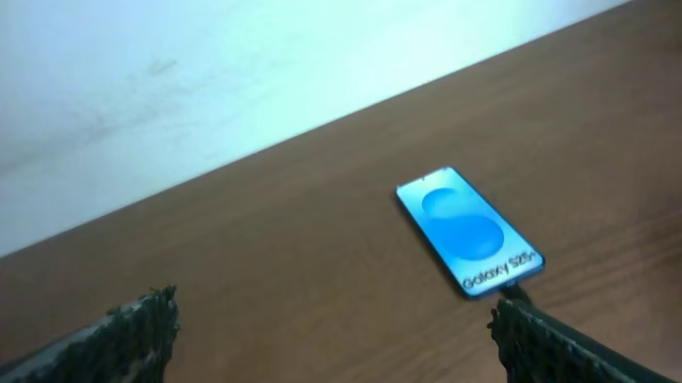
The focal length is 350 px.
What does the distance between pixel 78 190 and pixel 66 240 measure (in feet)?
0.27

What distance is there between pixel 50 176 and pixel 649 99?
810 millimetres

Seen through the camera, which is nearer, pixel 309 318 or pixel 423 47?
pixel 309 318

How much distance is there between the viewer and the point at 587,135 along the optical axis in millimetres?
399

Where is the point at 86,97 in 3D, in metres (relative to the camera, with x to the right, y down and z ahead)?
(-0.342, -0.128, 0.459)

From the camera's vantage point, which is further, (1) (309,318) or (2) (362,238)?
(2) (362,238)

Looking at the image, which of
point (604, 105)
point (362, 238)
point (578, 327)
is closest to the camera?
point (578, 327)

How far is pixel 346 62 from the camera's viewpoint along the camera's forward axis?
53.6 cm

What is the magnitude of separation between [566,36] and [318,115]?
0.45 meters

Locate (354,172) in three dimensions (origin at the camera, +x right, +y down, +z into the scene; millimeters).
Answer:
(17, -26, 465)

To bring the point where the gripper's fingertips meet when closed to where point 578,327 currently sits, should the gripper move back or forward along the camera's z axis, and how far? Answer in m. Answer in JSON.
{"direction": "forward", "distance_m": 0.159}

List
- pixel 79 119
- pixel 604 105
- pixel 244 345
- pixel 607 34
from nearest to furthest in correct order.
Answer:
1. pixel 244 345
2. pixel 604 105
3. pixel 79 119
4. pixel 607 34

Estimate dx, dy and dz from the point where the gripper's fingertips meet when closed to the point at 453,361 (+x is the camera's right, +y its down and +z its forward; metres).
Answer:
(0.086, 0.095, 0.166)

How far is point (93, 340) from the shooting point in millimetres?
66

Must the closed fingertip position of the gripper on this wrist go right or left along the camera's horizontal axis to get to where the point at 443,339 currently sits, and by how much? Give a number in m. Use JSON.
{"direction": "right", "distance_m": 0.082}

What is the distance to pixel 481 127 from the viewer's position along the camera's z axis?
0.47 m

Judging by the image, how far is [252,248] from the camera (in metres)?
0.41

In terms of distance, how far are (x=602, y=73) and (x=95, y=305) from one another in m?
0.73

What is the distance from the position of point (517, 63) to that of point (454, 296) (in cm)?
44.7

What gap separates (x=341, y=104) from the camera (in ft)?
1.89

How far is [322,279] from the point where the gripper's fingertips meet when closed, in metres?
0.26

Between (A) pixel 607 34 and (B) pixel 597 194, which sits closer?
(B) pixel 597 194

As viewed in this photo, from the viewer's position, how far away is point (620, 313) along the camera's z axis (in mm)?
254

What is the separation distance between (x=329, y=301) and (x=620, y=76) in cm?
49.1

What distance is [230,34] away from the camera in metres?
0.47

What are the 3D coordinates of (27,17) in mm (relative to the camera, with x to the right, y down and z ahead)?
(-364, -203, 398)

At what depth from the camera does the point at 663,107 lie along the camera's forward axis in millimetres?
399
